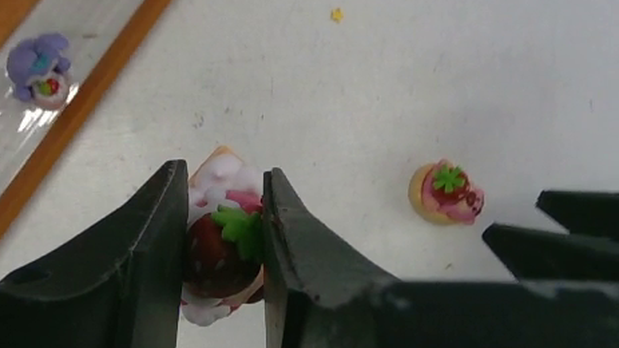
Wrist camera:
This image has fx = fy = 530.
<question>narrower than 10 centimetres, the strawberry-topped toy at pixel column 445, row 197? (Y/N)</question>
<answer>Y</answer>
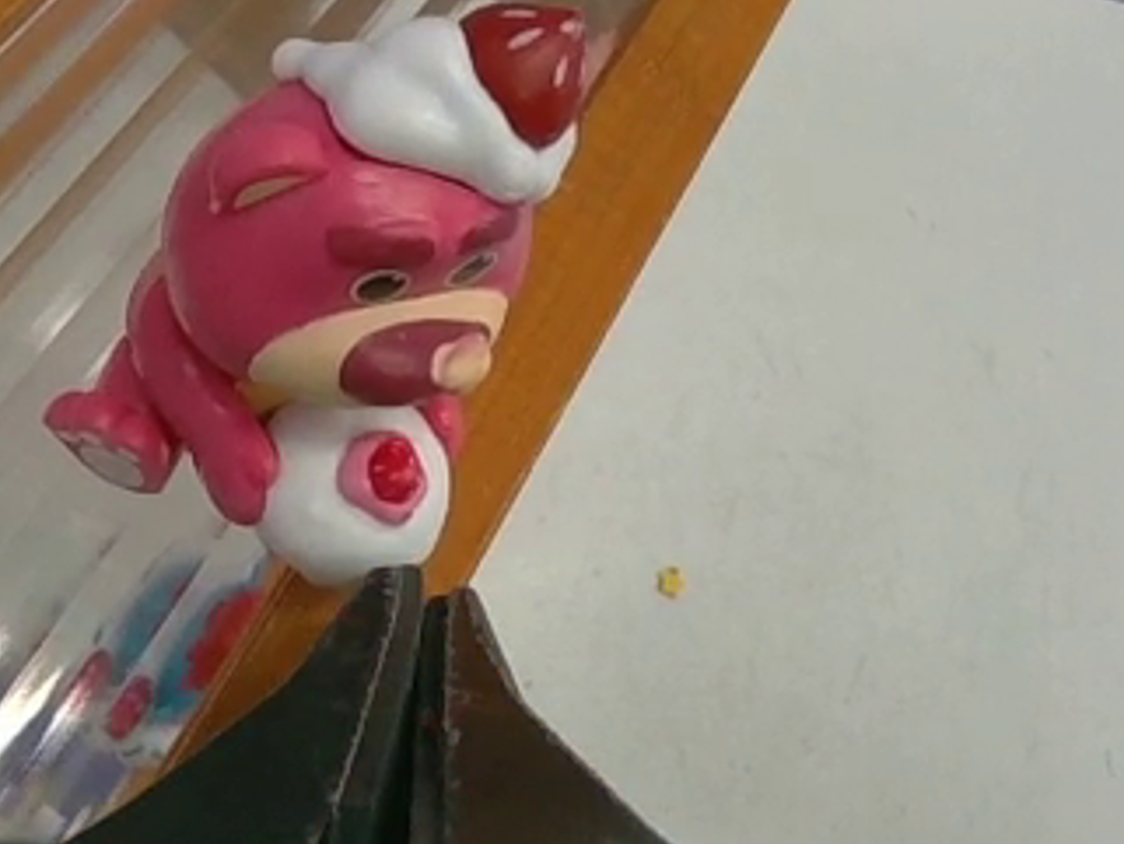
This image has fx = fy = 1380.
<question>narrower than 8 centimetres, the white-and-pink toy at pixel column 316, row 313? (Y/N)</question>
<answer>Y</answer>
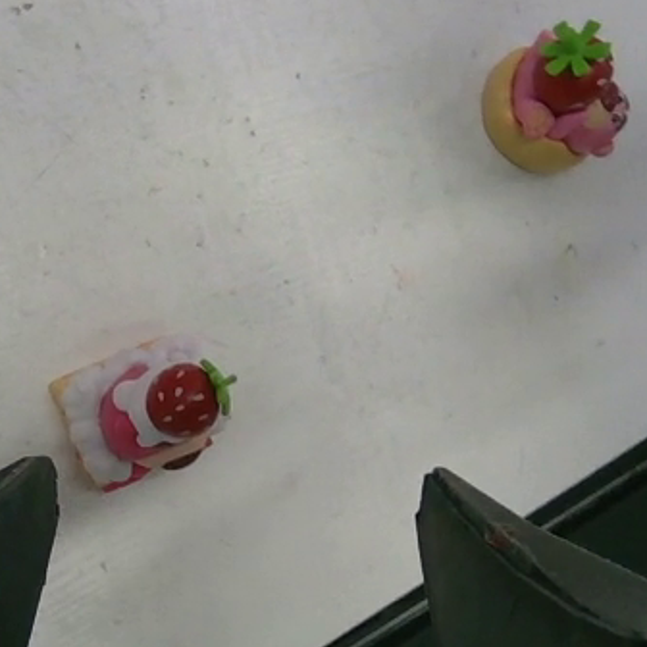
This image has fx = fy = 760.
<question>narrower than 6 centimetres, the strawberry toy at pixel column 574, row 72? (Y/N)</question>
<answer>Y</answer>
